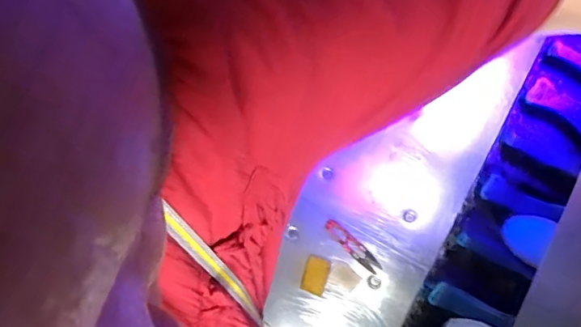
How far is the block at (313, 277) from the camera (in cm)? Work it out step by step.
Opposite edges: (321, 257), (310, 293)
Actual size ≈ 5.5 cm
Size in pixels = √((321 − 310)² + (293 − 257)²) = 38 px
Focal length ≈ 480 px
Distance from the camera = focal length × actual size ÷ size in pixels = 480 × 5.5 ÷ 38 = 69.5 cm
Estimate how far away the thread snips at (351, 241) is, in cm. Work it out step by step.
Opposite edges: (326, 221), (382, 269)
Actual size ≈ 10.9 cm
Size in pixels = √((382 − 326)² + (269 − 221)²) = 74 px
Distance from the camera = focal length × actual size ÷ size in pixels = 480 × 10.9 ÷ 74 = 70.7 cm
